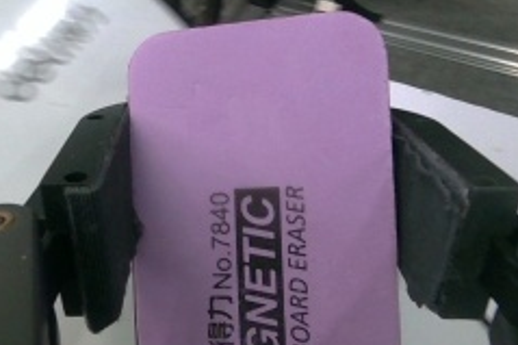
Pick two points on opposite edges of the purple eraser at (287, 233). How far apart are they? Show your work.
Real size ≈ 5.3 cm
Opposite edges: (141, 240), (392, 228)
Size in pixels = √((392 - 141)² + (240 - 228)²) = 251 px
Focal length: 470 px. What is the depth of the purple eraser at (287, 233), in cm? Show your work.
Depth = focal length × real size / size in pixels = 470 × 5.3 / 251 = 9.9 cm
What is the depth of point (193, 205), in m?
0.10
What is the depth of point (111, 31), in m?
0.12
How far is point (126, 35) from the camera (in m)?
0.12
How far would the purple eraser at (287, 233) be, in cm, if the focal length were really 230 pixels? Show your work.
Depth = focal length × real size / size in pixels = 230 × 5.3 / 251 = 4.9 cm
